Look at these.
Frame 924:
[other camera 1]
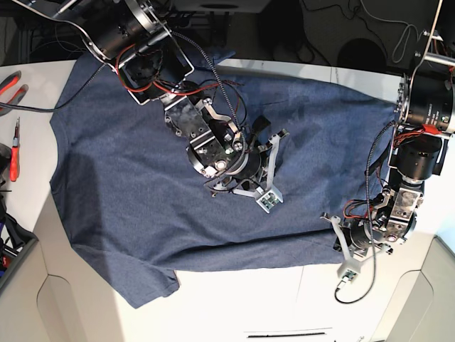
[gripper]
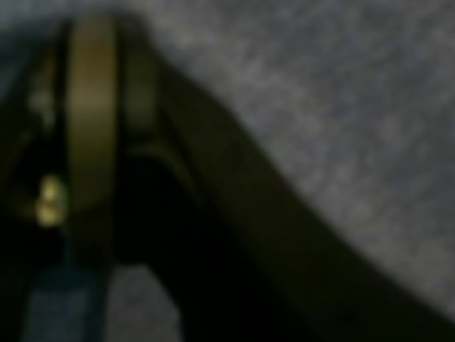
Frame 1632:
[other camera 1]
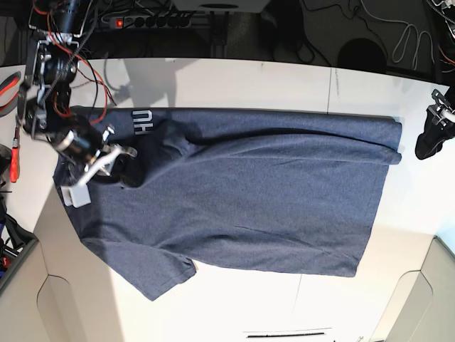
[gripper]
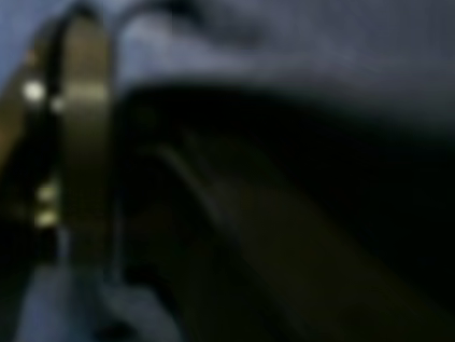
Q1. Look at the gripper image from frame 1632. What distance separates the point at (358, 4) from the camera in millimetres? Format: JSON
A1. {"estimate_mm": 185}

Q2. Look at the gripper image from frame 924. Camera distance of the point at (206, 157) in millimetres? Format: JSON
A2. {"estimate_mm": 80}

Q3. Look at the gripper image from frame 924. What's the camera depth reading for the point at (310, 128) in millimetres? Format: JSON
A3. {"estimate_mm": 122}

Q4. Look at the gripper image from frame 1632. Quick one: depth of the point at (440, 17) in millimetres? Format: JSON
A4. {"estimate_mm": 177}

